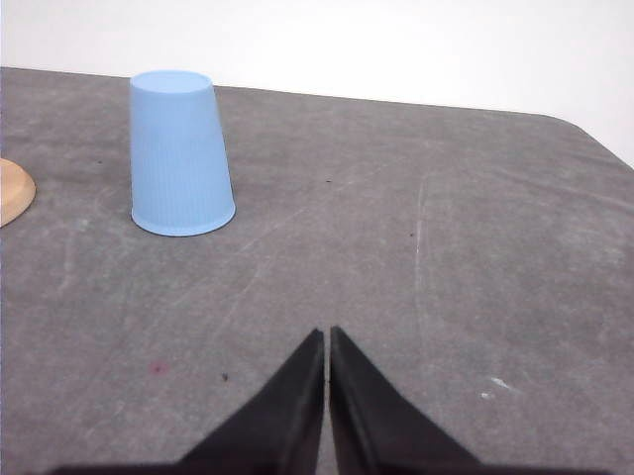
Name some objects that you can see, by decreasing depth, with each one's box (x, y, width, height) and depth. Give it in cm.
- round wooden board: [0, 158, 36, 69], 36.5 cm
- blue plastic cup: [130, 70, 106, 167], 33.1 cm

